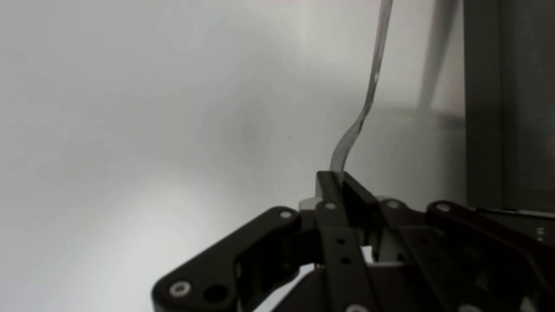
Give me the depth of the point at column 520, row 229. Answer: 7.2 in
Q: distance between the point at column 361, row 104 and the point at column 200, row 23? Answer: 4.9 in
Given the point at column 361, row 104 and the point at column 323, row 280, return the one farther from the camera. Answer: the point at column 361, row 104
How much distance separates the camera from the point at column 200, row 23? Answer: 8.1 in
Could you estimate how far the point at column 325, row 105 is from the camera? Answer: 8.9 in
